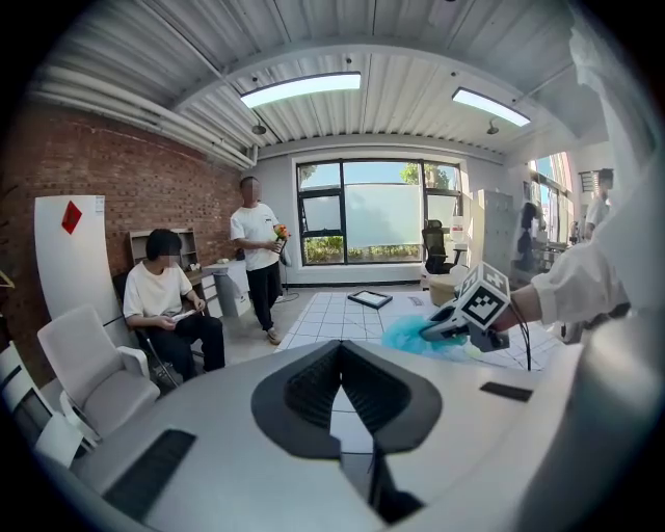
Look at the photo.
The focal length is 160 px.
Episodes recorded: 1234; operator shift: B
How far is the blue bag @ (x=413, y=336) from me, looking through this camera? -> 0.32 metres
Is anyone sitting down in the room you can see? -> Yes, someone on the left is sitting on a chair.
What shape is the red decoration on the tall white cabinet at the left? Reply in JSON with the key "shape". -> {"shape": "diamond"}
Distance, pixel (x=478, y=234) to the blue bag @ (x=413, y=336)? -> 3.33 metres
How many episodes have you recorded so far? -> I have recorded 1234 episodes so far.
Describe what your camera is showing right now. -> A wide fisheye view past dark gripper jaws shows a bright room with a brick wall and a large window, a few people, some chairs, and an arm at the right beside a device with a black-and-white marker cube near some translucent blue material.
